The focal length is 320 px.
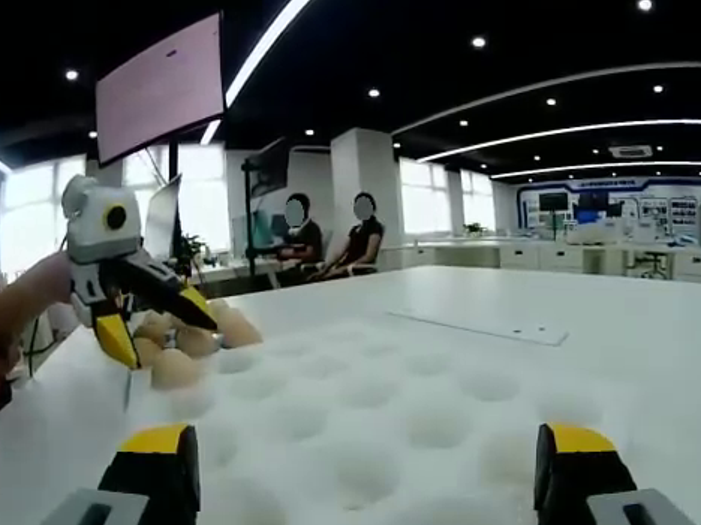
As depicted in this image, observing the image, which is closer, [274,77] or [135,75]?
[135,75]

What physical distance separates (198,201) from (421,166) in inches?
163.39

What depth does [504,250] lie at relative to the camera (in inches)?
104.16

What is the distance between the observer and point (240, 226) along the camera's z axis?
13.692ft

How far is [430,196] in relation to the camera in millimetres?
6027

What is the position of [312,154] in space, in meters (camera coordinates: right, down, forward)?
(-0.684, -1.913, 5.368)

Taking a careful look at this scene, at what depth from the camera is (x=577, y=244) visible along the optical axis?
207.8 centimetres

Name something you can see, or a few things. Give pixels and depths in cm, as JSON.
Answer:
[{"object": "egg tray", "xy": [376, 407], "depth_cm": 16.5}]

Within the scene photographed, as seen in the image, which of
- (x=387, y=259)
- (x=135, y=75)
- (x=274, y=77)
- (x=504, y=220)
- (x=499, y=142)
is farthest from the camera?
(x=504, y=220)

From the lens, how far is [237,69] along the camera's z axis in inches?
100.96

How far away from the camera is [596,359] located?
0.225 metres

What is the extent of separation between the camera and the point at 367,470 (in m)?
0.111

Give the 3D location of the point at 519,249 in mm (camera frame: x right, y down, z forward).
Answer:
(1467, -136, 2495)

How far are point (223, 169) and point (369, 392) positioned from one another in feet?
17.091

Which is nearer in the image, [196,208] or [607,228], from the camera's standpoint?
[607,228]

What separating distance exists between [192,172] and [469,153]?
502.5cm

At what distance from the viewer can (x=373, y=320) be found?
18.83 inches

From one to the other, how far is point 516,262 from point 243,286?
227.0cm
